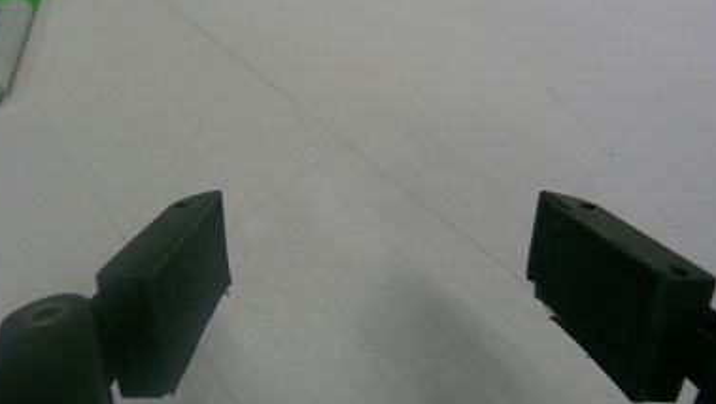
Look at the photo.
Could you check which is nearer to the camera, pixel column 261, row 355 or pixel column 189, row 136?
pixel column 261, row 355
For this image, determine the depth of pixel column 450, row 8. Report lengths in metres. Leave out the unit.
0.228
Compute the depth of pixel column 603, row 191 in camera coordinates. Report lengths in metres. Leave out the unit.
0.162
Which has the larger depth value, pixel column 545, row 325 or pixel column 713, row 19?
pixel column 713, row 19
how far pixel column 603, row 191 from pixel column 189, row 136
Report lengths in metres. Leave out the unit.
0.173
